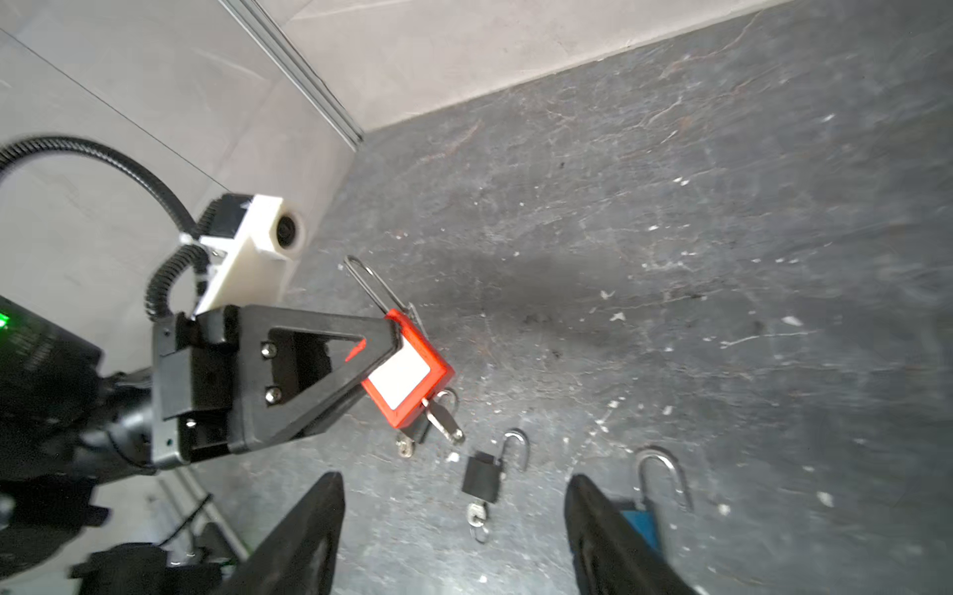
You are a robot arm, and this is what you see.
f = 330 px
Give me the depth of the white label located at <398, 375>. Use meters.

0.170 m

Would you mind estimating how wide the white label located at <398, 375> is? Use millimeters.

27 mm

